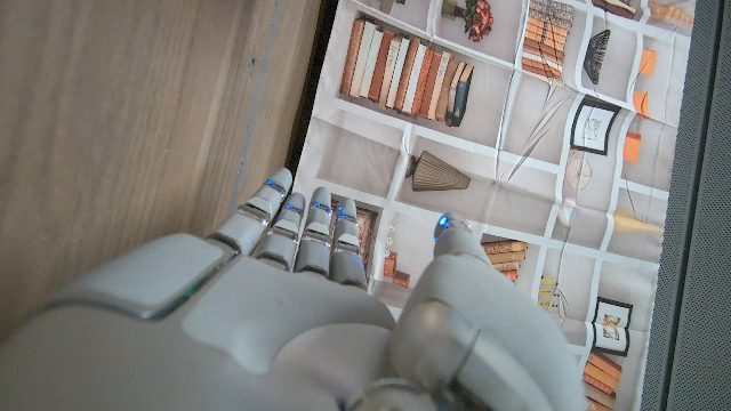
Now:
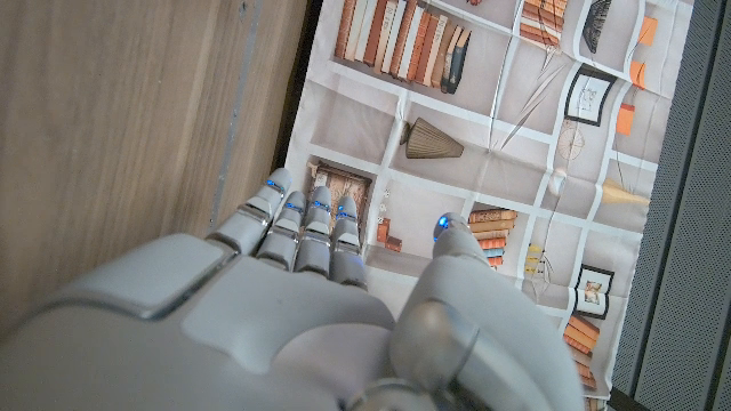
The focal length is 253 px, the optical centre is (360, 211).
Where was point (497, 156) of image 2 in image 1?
[504, 188]
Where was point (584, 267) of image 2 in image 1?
[600, 300]
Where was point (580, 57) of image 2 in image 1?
[583, 89]
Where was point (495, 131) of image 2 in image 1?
[501, 163]
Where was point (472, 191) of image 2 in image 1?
[480, 223]
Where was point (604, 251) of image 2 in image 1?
[621, 283]
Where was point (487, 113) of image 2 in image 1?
[492, 145]
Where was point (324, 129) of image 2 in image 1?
[330, 164]
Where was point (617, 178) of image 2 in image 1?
[628, 207]
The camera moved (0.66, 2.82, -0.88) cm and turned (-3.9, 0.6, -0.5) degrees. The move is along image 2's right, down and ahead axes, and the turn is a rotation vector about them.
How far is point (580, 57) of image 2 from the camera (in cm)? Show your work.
In image 1: (583, 89)
Lens distortion: small, but non-square pixels can throw off triangulation
Depth by eye: about 55.1 cm
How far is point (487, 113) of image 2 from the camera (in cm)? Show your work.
In image 1: (492, 145)
Lens distortion: small, but non-square pixels can throw off triangulation
Depth by eye: about 52.9 cm
